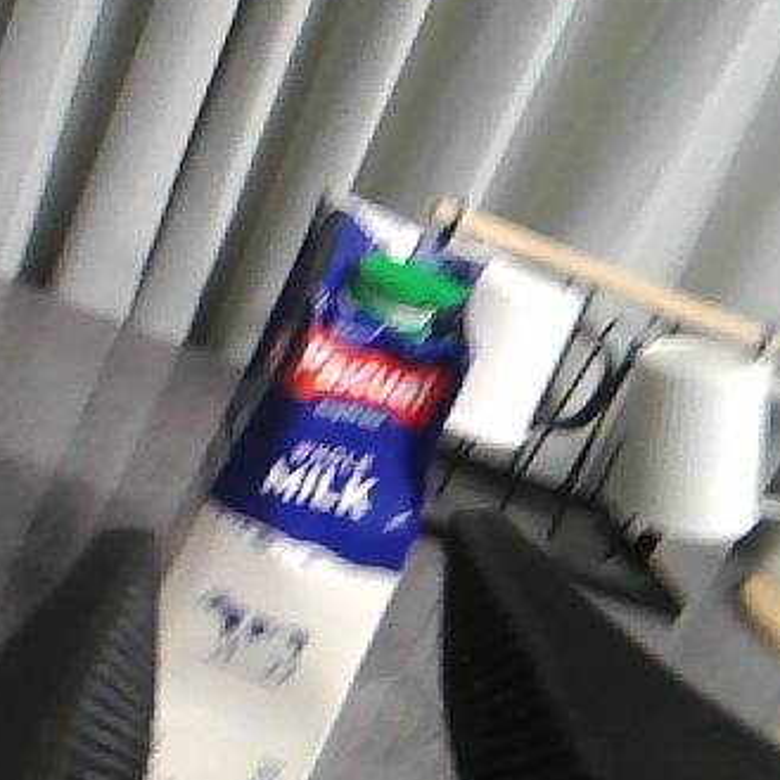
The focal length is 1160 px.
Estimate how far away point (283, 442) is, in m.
0.35
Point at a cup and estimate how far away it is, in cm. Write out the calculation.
Position in the image: (693, 420)
Opposite edges: (700, 538), (733, 349)
Span in pixels = √((733 − 700)² + (538 − 349)²) = 192 px
True span ≈ 11.4 cm
Distance from the camera = focal length × true span ÷ span in pixels = 1160 × 11.4 ÷ 192 = 68.9 cm
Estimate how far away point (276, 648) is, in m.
0.37
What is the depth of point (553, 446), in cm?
82.4
